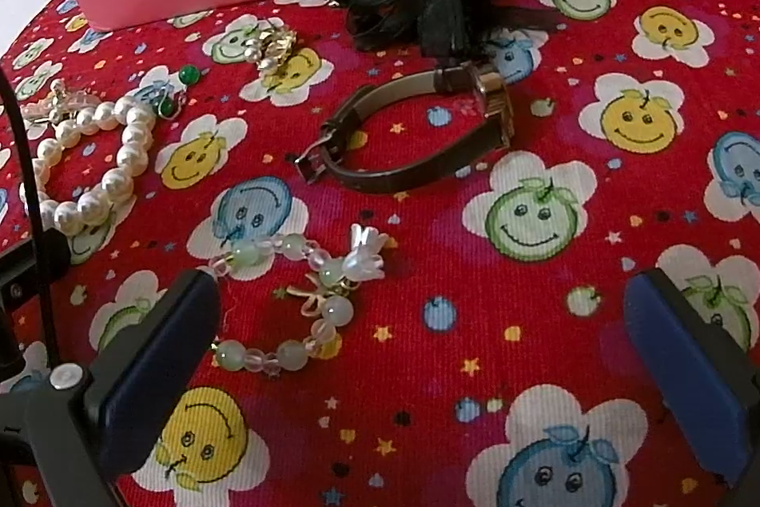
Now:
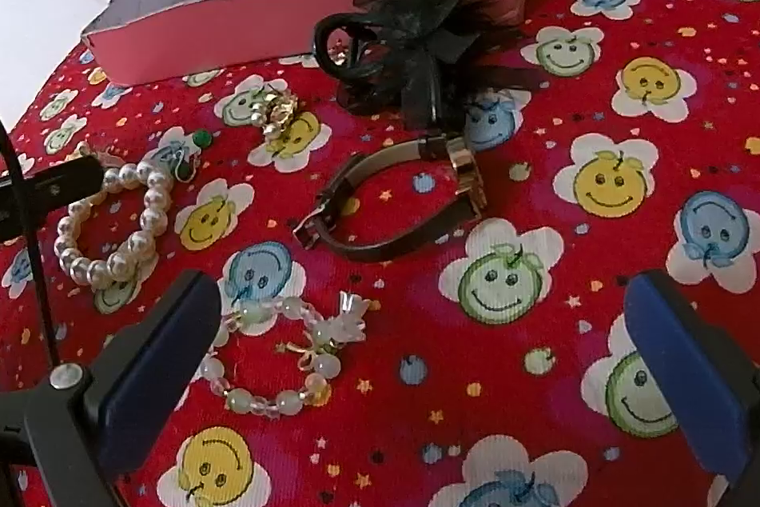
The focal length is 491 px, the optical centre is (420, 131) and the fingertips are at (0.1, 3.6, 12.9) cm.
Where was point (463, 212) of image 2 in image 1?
[488, 143]
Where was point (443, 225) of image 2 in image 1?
[465, 156]
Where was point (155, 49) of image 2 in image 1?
out of view
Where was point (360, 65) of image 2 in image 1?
out of view
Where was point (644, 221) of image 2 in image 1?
[677, 158]
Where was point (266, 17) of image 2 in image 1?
out of view
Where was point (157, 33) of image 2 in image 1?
out of view
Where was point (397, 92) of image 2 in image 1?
[411, 21]
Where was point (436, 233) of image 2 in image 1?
[457, 165]
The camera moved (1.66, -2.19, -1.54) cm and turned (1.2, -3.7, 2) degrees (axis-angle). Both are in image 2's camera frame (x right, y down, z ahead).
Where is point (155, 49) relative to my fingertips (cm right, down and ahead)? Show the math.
Match in image 1: out of view, so can't triangulate
Depth by eye ≈ 27.0 cm
Right of the camera ≈ -16.5 cm
Down from the camera ≈ -5.1 cm
Offset = (right, down, depth) - fingertips = (-16.5, -5.1, 27.0) - (0.1, 3.6, 12.9) = (-16.6, -8.7, 14.1) cm
Between the fingers? no
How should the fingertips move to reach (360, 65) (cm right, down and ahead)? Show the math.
Match in image 1: out of view, so can't triangulate
Depth by eye ≈ 20.3 cm
Right of the camera = (x - centre x) × depth / focal length = (360 - 420) × 20.3 / 491 = -2.5 cm
Down from the camera = (y - centre y) × depth / focal length = (65 - 131) × 20.3 / 491 = -2.7 cm
Offset = (right, down, depth) - fingertips = (-2.5, -2.7, 20.3) - (0.1, 3.6, 12.9) = (-2.6, -6.3, 7.4) cm
Between the fingers? no
